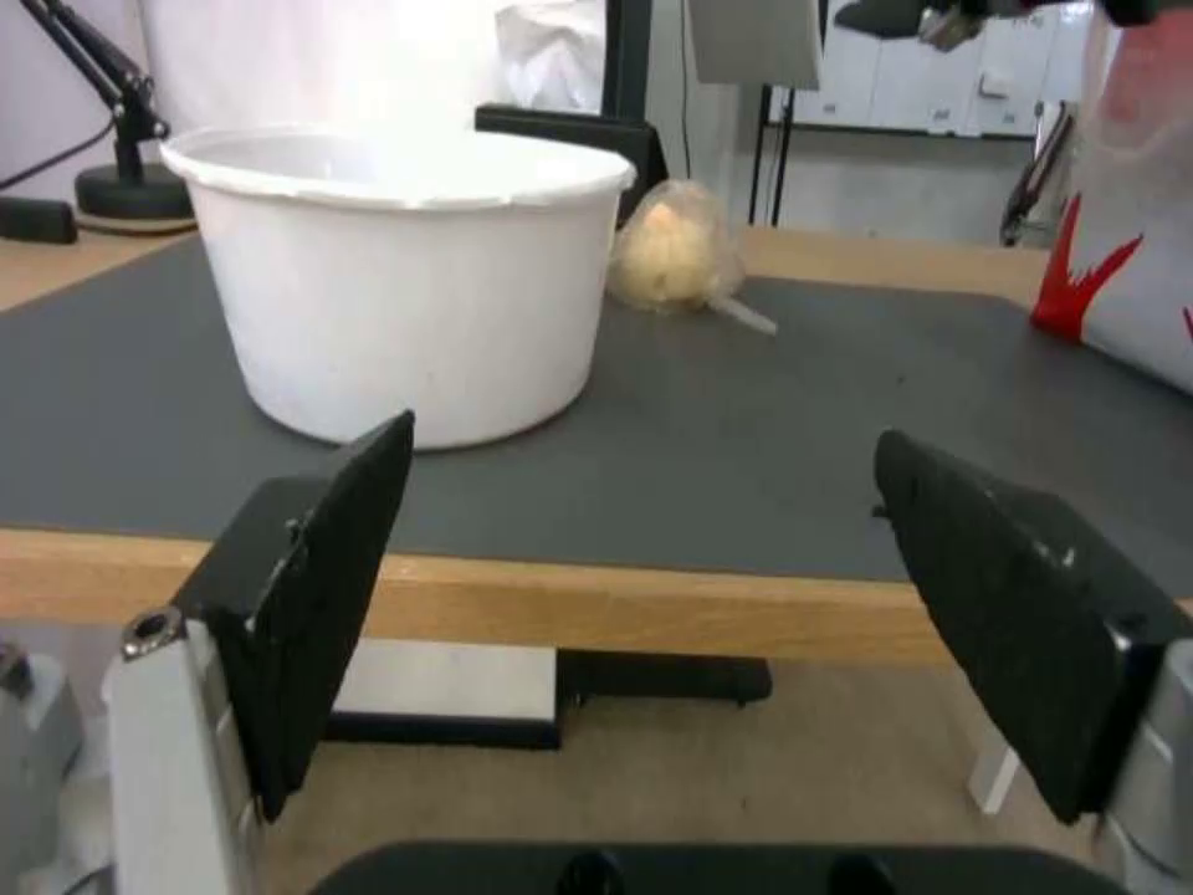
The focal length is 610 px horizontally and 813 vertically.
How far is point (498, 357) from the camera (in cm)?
28.8
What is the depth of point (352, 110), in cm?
80.0
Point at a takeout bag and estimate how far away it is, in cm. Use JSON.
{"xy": [1132, 250], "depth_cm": 41.1}
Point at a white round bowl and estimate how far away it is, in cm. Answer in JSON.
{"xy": [398, 272], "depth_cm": 25.1}
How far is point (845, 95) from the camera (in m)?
2.669
